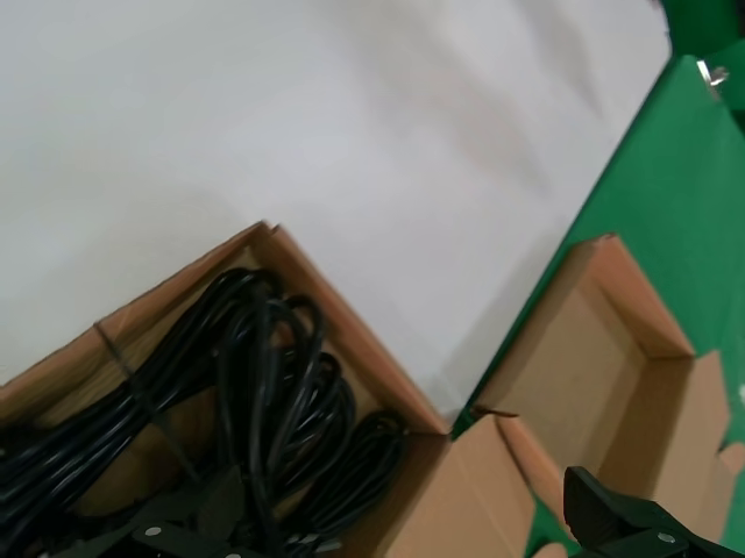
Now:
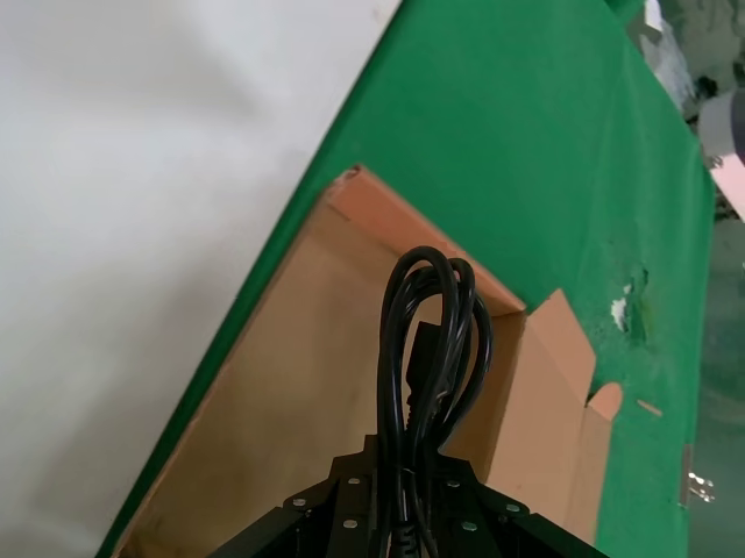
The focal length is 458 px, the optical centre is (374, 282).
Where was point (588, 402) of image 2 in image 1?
[719, 454]
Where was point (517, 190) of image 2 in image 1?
[681, 277]
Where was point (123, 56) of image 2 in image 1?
[497, 146]
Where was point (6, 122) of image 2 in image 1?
[453, 171]
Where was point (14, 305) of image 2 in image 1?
[446, 264]
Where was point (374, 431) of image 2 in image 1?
[585, 408]
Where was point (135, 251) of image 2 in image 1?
[492, 253]
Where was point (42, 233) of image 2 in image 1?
[459, 231]
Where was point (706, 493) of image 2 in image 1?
out of view
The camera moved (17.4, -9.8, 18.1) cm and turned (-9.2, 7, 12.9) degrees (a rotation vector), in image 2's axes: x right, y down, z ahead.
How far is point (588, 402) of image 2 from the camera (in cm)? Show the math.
Same point in image 1: (719, 454)
Lens distortion: small
Without the rotation = (719, 454) rotated by (9.2, -7, -12.9) degrees = (648, 299)
Parallax in y = 299 - 402 = -103 px
Pixels from centre = 299 - 282 = 17 px
Depth = (focal length * move down - pixels from centre * move ahead) / parallax = (458 * (-9.8) - 17 * 18.1) / (-103) = (-4488.4 - 307.7) / (-103) = -4796.1 / (-103) = 46.6 cm
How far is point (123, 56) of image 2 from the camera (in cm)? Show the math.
Same point in image 1: (497, 146)
Lens distortion: small
Without the rotation = (497, 146) rotated by (9.2, -7, -12.9) degrees = (402, 46)
Parallax in x = 402 - 123 = 279 px
Pixels from centre = 402 - 374 = 28 px
Depth = (focal length * move right - pixels from centre * move ahead) / parallax = (458 * 17.4 - 28 * 18.1) / 279 = (7969.2 - 506.8) / 279 = 7462.4 / 279 = 26.7 cm
